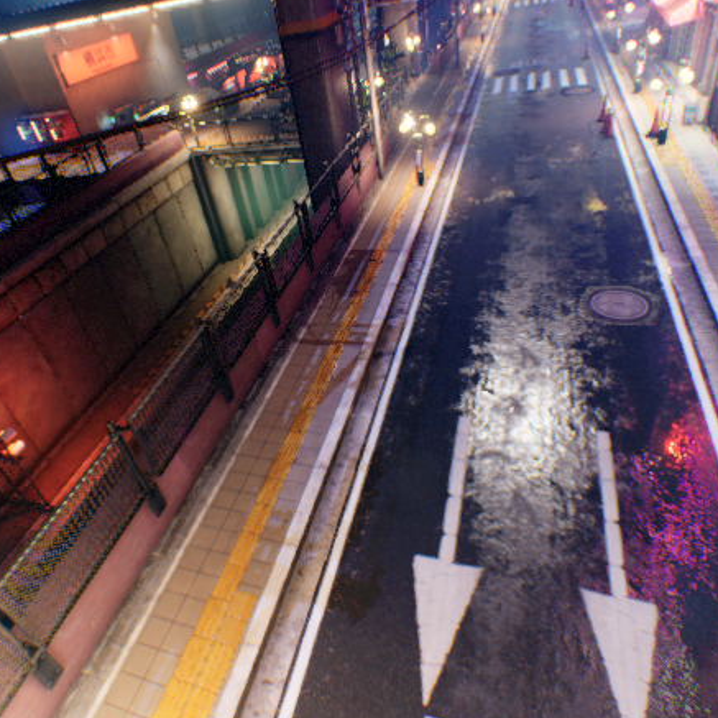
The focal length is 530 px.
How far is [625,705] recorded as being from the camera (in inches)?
242

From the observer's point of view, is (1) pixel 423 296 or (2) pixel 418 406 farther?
(1) pixel 423 296

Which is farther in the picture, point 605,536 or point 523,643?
point 605,536

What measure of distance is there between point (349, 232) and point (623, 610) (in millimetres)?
11218

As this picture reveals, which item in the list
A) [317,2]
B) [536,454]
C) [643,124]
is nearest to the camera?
[536,454]

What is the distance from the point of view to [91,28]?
2749cm

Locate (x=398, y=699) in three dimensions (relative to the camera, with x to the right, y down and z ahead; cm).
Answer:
(42, 383, 638)

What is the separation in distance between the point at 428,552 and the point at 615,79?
78.2 feet

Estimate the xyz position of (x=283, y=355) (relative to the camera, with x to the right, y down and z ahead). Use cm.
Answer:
(-164, -10, 1112)

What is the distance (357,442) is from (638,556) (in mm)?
4271

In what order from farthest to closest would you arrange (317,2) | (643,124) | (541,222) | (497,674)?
(643,124) → (317,2) → (541,222) → (497,674)

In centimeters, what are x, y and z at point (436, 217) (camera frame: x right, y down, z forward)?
(227, -427, 1563)

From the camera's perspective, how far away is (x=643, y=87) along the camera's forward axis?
21599mm

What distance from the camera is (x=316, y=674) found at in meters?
6.66

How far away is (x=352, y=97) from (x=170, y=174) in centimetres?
969

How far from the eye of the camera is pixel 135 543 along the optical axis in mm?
7473

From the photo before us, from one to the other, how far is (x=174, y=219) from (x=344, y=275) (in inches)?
558

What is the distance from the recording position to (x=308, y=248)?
12.3 m

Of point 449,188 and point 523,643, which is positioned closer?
point 523,643

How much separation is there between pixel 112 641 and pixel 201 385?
3.93m

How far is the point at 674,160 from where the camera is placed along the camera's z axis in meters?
15.8

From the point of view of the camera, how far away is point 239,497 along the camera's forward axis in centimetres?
850

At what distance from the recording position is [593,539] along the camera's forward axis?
7563 mm
